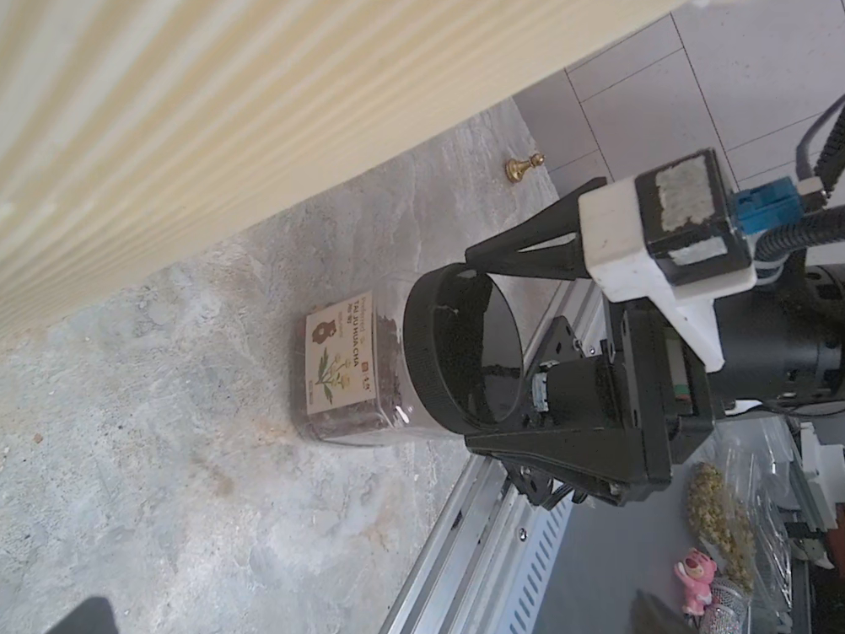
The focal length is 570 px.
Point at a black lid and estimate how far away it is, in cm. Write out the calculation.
Position in the image: (446, 307)
Edges: (438, 269), (487, 429)
Apparent span = √((487 - 438)² + (429 - 269)²) = 167 px
True span ≈ 8.3 cm
Distance from the camera = focal length · true span / apparent span = 570 · 8.3 / 167 = 28.3 cm
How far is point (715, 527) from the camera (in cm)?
72.5
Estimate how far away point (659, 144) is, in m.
0.692
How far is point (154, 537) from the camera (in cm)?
26.6
